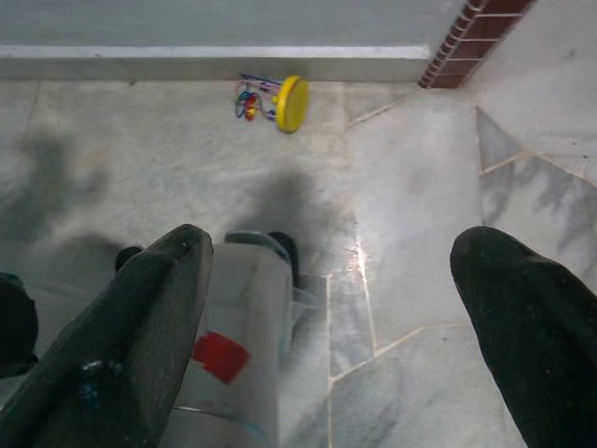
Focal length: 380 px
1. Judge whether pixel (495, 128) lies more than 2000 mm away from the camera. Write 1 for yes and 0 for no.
0
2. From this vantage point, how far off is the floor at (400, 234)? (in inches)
About 24.7 in.
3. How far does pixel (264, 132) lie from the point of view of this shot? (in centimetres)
About 64.5 cm.
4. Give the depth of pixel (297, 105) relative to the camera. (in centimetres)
About 60.4 cm.
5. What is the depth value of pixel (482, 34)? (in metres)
About 0.455 m.
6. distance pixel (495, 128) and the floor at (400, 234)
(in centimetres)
About 23.5 cm.
